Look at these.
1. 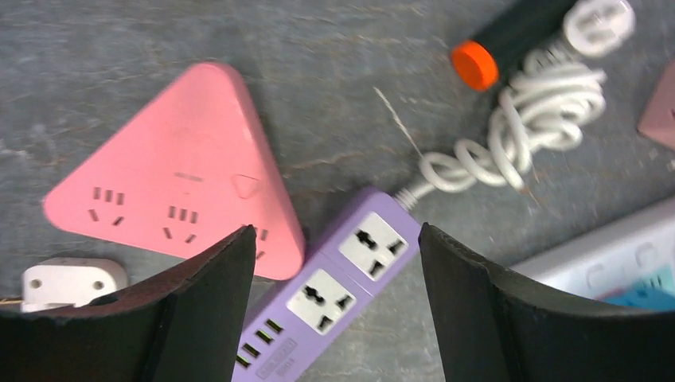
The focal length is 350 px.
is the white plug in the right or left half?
right
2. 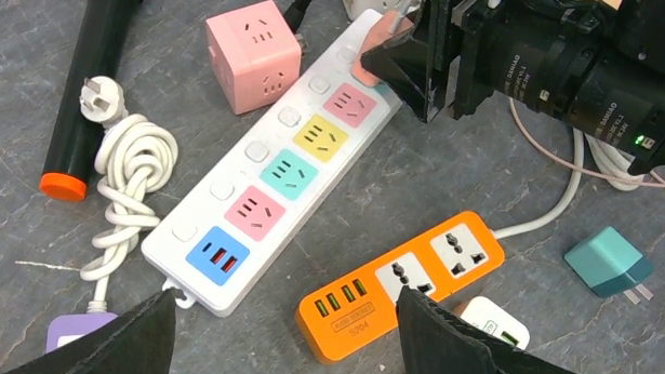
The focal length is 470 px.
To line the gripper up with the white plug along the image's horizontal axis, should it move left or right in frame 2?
left
